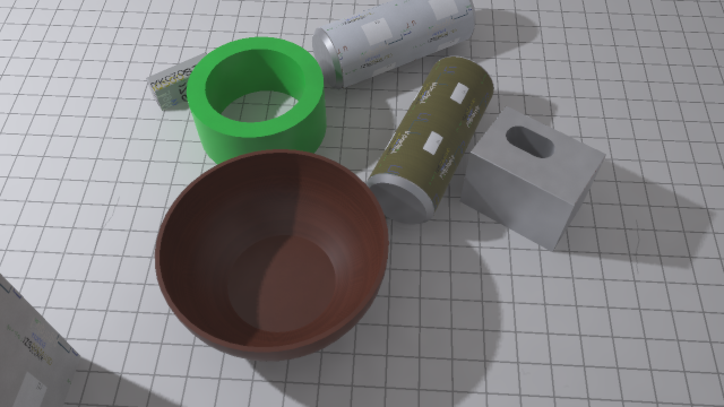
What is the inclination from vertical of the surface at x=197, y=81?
~90 deg.

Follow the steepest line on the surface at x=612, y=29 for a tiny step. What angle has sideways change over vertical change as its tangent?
~90 deg.

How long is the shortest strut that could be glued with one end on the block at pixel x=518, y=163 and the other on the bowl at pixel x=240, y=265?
~0.07 m.

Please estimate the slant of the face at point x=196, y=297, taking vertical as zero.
~40 deg.

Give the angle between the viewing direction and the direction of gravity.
~33 deg.

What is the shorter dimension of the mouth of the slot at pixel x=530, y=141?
~0.02 m.

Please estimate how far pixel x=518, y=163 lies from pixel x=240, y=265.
~0.20 m.

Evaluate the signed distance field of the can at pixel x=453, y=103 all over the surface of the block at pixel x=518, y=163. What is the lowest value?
~0.01 m.

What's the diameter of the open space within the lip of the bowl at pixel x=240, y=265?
~0.14 m.

